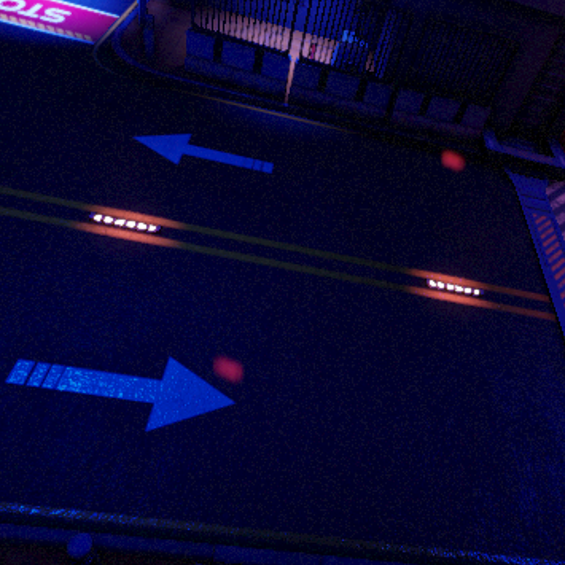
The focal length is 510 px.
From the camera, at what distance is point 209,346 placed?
8123mm

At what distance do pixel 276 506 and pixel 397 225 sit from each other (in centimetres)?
618

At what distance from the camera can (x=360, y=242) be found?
33.2 ft

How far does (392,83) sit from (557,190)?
530 cm

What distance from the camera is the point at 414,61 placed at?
11.7 m

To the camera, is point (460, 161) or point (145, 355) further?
point (460, 161)

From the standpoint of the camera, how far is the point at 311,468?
7105 millimetres

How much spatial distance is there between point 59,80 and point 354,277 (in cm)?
810

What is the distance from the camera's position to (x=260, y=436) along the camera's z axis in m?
7.31

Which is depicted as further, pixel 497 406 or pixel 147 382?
pixel 497 406

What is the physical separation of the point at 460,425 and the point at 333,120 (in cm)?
818

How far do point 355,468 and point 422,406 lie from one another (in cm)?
153

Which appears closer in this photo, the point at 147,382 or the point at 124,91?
the point at 147,382

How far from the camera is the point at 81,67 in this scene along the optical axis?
12486mm

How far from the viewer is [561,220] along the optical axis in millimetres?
11780

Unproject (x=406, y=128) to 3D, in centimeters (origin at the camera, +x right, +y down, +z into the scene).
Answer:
(334, -411, 1293)

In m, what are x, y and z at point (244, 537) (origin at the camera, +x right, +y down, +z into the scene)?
(-0.40, 3.04, 6.49)

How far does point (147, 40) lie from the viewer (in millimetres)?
12485

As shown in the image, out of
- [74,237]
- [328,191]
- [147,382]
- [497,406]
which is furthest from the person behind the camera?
[328,191]

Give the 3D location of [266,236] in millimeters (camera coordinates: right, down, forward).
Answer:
(-236, -907, 9828)

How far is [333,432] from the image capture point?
7479 mm

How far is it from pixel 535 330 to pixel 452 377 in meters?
2.33

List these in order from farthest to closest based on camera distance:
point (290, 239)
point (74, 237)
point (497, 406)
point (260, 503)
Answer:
point (290, 239)
point (74, 237)
point (497, 406)
point (260, 503)
